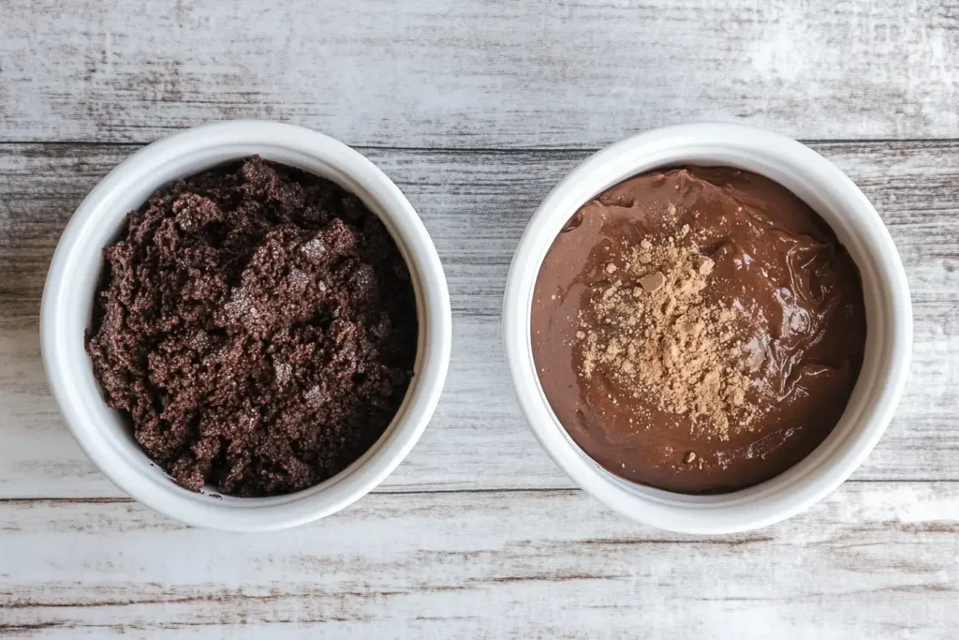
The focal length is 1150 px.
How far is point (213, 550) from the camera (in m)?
0.317
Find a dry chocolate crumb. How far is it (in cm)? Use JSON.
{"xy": [253, 327], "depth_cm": 26.0}
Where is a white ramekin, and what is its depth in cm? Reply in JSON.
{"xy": [877, 317], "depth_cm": 26.8}
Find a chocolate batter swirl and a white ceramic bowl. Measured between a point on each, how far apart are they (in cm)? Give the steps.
Chocolate batter swirl: pixel (745, 279), depth ~ 26.1 cm
White ceramic bowl: pixel (83, 285), depth ~ 26.6 cm
Offset in the image plane ~ 15.2 cm
Depth offset = 26.6 - 26.1 = 0.5 cm
Straight-line distance = sqrt(offset in the image plane**2 + depth offset**2) = sqrt(15.2**2 + 0.5**2) = 15.2 cm
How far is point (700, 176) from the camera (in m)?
0.272
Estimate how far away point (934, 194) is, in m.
0.319
